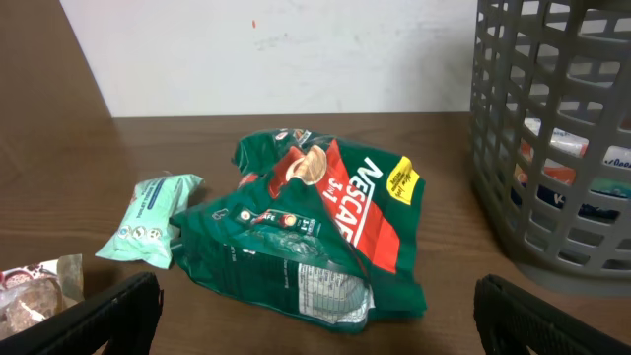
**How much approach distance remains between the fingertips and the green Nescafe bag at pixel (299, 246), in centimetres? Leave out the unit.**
11.7

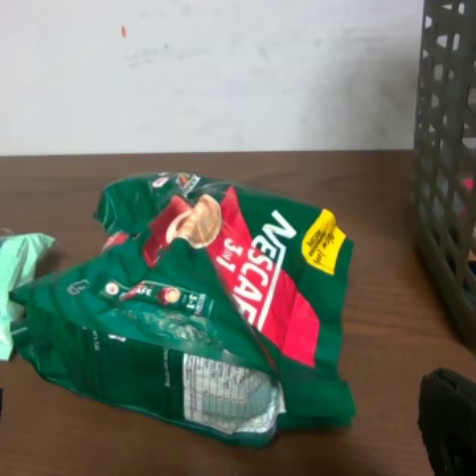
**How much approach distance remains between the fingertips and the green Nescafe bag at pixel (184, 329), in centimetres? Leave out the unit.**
11.7

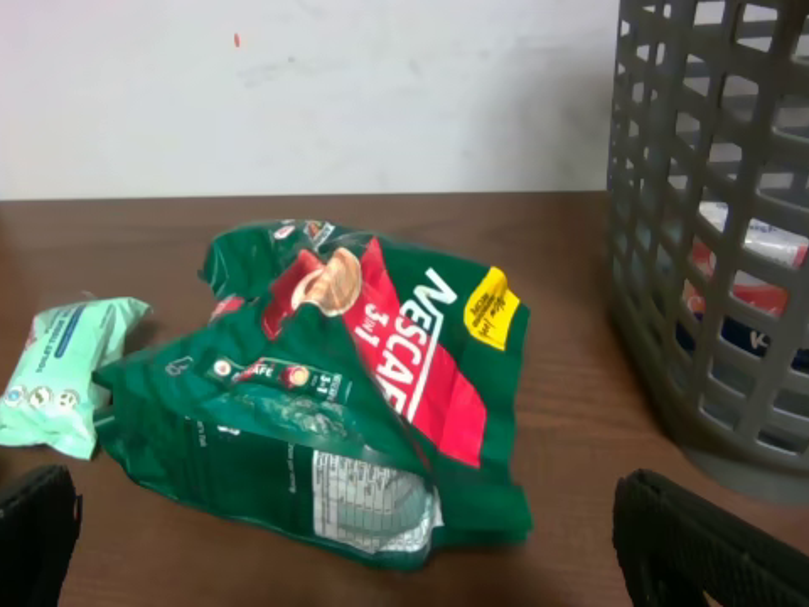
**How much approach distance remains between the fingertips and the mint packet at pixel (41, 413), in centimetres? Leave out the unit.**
19.3

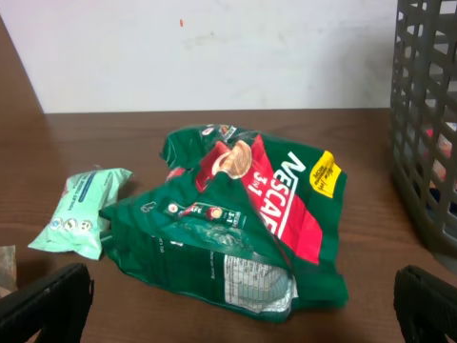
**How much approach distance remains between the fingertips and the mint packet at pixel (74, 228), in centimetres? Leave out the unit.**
19.6

